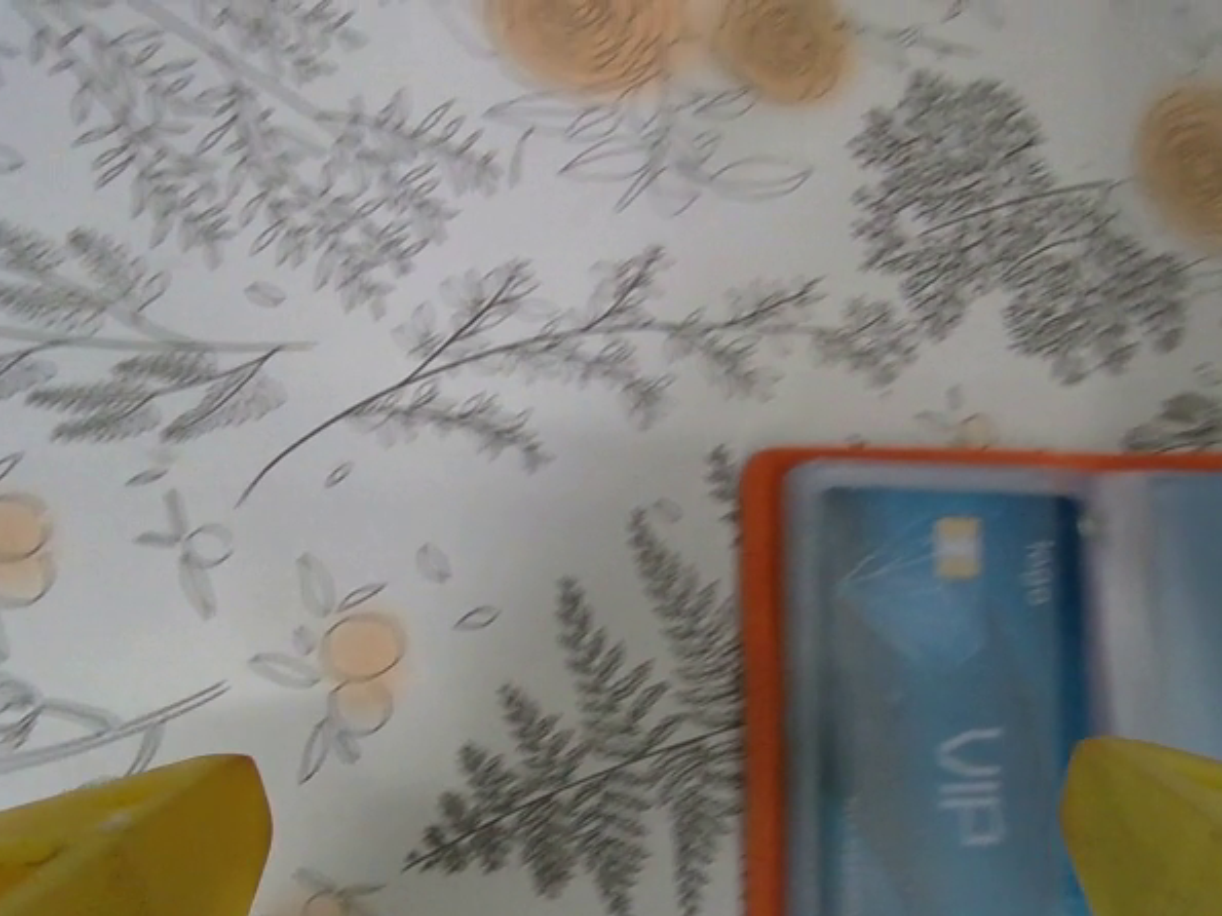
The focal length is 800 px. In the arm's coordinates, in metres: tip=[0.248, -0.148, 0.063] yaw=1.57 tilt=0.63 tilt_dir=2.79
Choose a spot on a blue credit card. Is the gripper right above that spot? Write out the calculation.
Blue credit card: pixel (943, 604)
Spot straight below the gripper: (594, 724)
Error right in the picture ≈ 0.064 m
Error up in the picture ≈ 0.020 m
Picture right, in the arm's axes = (cos(yaw), sin(yaw)) = (cos(1.57), sin(1.57)) = (0.001, 1.000)
Picture up, in the arm's axes = (-sin(yaw), cos(yaw)) = (-1.000, 0.001)
Move = error right * picture right + error up * picture up = 0.064 * (0.001, 1.000) + 0.020 * (-1.000, 0.001) = (-0.020, 0.064) m
New position = tip + move = (0.248, -0.148) + (-0.020, 0.064) = (0.228, -0.084) m
Length of the move = sqrt((-0.020)^2 + 0.064^2) = 0.067 m
Lined up (within 0.02 m)? 0.067 >= 0.02, so no
